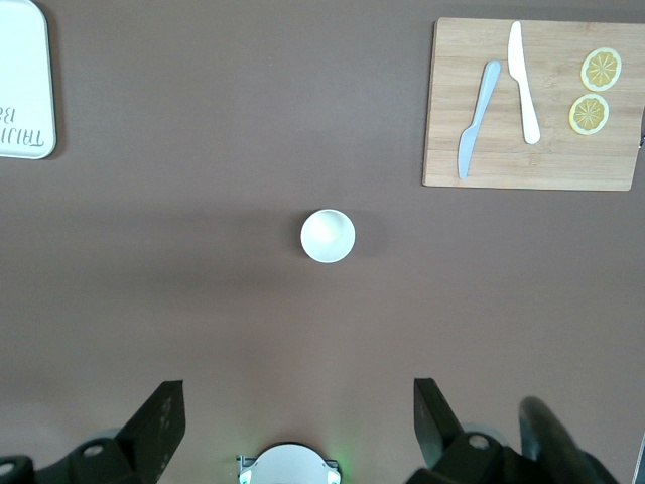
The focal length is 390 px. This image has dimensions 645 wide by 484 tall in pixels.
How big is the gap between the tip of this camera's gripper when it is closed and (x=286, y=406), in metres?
0.590

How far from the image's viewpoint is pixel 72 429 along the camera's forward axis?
0.704 metres

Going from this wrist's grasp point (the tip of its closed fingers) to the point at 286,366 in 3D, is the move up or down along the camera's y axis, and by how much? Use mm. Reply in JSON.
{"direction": "down", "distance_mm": 156}

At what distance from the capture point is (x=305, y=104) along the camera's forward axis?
1.923 ft

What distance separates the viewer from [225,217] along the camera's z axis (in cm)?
62.3

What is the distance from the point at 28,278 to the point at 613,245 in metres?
0.973

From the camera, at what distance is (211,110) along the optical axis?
0.586 metres

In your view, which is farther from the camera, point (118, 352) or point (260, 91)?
point (118, 352)

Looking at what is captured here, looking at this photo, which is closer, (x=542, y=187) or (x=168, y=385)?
(x=168, y=385)

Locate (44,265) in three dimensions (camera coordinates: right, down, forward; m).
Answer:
(-0.460, 0.036, 0.635)

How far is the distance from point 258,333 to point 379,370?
22.3 cm

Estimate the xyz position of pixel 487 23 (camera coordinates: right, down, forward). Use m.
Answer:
(0.235, -0.318, 0.559)

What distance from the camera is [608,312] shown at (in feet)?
2.203

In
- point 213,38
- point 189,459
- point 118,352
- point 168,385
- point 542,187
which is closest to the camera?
point 168,385

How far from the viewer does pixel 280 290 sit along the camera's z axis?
2.141ft

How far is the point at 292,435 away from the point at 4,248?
58.2 centimetres

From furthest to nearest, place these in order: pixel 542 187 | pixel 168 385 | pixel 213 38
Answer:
pixel 542 187 → pixel 213 38 → pixel 168 385

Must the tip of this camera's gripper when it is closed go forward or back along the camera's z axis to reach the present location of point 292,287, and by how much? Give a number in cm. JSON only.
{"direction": "forward", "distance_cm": 48.8}

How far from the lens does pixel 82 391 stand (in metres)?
0.688

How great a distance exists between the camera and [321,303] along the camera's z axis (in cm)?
65.8

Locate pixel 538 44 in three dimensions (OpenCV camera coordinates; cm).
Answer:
(31.4, -29.2, 56.7)

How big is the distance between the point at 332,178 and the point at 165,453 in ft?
1.690

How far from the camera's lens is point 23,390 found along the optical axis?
2.245 ft

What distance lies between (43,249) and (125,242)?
0.442 feet

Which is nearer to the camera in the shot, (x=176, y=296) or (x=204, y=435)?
(x=176, y=296)

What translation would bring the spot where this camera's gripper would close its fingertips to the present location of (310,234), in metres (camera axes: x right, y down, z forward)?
(-0.009, -0.073, 0.395)

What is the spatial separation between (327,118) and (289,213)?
15.7 cm
